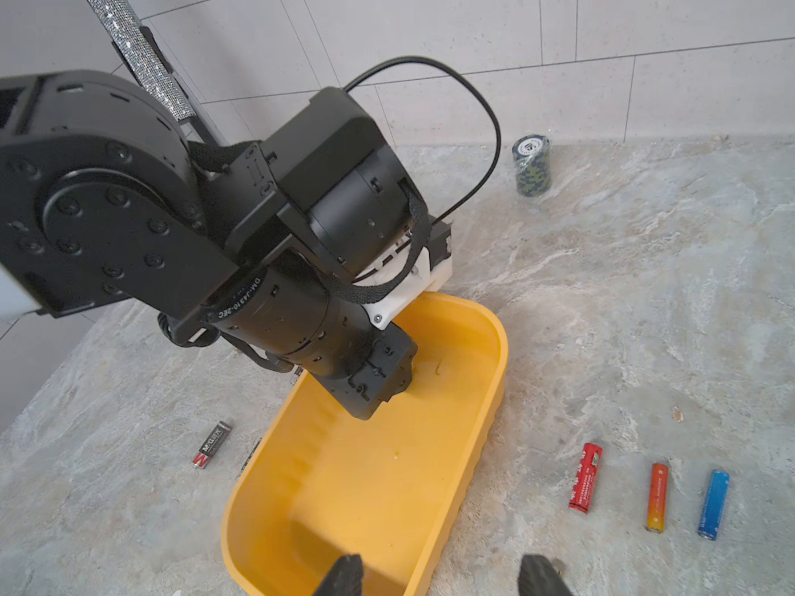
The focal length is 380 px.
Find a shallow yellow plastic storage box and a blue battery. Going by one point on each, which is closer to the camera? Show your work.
Shallow yellow plastic storage box: pixel (347, 485), depth: about 34.7 cm
Blue battery: pixel (720, 480), depth: about 26.2 cm
Comparison: 26.2 < 34.7
Closer: blue battery
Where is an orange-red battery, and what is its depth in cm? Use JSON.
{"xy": [659, 475], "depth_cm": 27.4}
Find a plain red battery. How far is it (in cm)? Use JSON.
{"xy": [590, 454], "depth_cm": 29.1}
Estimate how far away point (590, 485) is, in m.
0.282
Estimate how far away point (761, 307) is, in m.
0.317
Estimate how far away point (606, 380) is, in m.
0.327
